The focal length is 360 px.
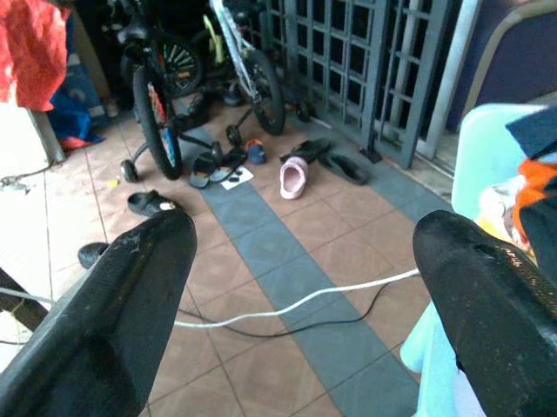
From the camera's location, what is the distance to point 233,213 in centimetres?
123.3

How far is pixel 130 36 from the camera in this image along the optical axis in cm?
123.3

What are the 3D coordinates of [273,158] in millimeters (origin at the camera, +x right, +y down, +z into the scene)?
(-27, -199, 1435)

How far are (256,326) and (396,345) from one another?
1.188 feet

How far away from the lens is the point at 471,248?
0.254 feet

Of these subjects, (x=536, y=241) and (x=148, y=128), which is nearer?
(x=536, y=241)

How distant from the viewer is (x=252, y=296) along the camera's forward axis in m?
0.996

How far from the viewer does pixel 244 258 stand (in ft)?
3.584

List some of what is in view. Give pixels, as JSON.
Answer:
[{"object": "white cable", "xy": [296, 304]}]

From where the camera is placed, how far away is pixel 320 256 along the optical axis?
1.074 meters

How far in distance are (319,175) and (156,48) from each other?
789 millimetres

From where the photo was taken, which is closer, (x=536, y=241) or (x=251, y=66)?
(x=536, y=241)

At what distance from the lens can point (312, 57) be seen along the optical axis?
1.506 m

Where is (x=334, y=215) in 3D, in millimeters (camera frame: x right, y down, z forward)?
(184, 27, 1186)

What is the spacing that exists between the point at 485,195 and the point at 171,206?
40.28 inches

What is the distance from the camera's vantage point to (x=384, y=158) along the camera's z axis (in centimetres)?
136.8

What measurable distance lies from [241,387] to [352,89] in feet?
3.732

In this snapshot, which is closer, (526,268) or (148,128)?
(526,268)
